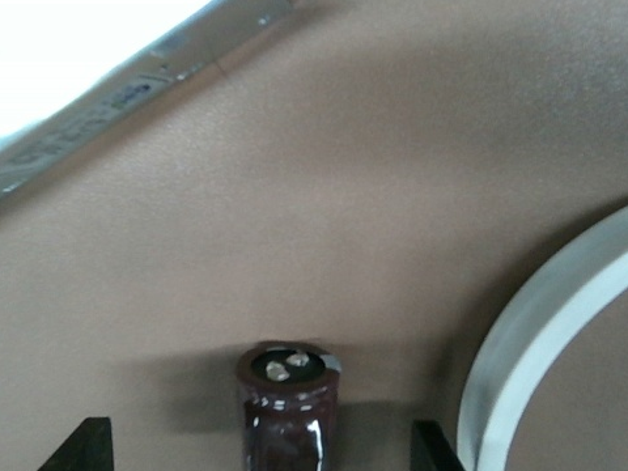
Estimate the distance between the camera and the capacitor @ column 288, row 453. Answer in centimetres.

about 13.5 cm

Does the gap between the lens and the spot at pixel column 487, row 147 exceed 9 cm? (yes/no)

yes

The spot at pixel column 474, row 96 — depth in centimetres?

about 13.5 cm

Is the gap between the camera and the spot at pixel column 520, row 198 smaller than 19 cm? (yes/no)

yes

The spot at pixel column 419, row 428 is how far from the camera in centimetres?

about 14.2 cm

Estimate, in the real 3D scene, the distance from the capacitor @ column 288, row 453 to the spot at pixel column 520, row 198. Answer in centimetres.

about 9.4 cm

From the camera, how far is the spot at pixel column 436, row 148 in centimetres?

about 13.9 cm

